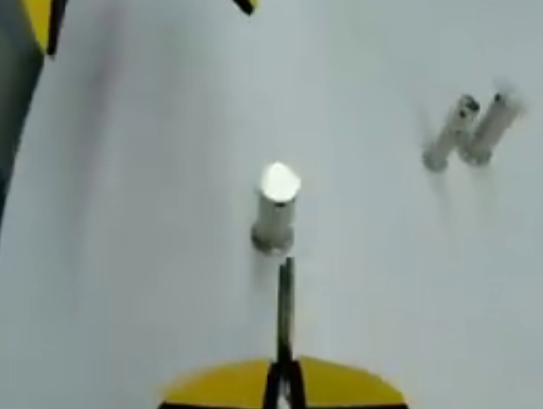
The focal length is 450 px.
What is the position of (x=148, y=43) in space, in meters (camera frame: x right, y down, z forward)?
(-0.097, -0.125, 0.323)

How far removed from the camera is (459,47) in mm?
345

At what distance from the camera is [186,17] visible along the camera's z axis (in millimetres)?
339

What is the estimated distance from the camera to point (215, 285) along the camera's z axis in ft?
0.800

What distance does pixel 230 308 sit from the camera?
0.239 metres

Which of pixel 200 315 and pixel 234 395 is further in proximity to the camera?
pixel 200 315

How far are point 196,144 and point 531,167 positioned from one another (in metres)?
0.244

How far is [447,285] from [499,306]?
3.9 centimetres

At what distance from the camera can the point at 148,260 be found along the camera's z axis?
0.247 m

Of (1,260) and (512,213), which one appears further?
(512,213)

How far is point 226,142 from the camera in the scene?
286 millimetres

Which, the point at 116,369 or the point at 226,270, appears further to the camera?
the point at 226,270

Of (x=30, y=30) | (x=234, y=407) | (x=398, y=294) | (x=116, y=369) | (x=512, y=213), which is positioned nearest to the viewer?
(x=234, y=407)

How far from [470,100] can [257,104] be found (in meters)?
0.142

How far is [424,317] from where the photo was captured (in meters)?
0.242

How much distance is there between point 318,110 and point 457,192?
11.1cm

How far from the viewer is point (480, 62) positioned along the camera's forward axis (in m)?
0.339

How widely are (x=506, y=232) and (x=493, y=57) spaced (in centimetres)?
17.1

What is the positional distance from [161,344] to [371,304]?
0.387 ft

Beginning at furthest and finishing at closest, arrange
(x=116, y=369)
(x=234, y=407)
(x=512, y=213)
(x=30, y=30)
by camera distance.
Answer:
(x=30, y=30) > (x=512, y=213) > (x=116, y=369) > (x=234, y=407)

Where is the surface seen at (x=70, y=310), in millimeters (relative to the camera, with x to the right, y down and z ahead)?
(-113, 62, 230)

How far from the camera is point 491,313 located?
244 millimetres

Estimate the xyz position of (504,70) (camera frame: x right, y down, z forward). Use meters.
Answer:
(0.203, -0.112, 0.337)
